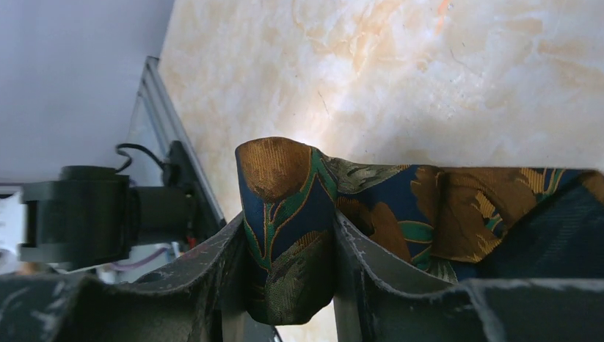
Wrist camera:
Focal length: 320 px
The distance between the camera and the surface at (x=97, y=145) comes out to 58.5 centimeters.
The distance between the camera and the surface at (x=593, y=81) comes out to 11.3 centimeters.
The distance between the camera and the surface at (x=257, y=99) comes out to 27.7 centimeters.
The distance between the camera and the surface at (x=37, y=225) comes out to 26.3 centimeters.
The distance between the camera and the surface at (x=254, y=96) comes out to 28.1 centimeters.
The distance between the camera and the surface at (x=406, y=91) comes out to 16.9 centimeters.
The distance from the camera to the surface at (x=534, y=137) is 12.6 centimeters.
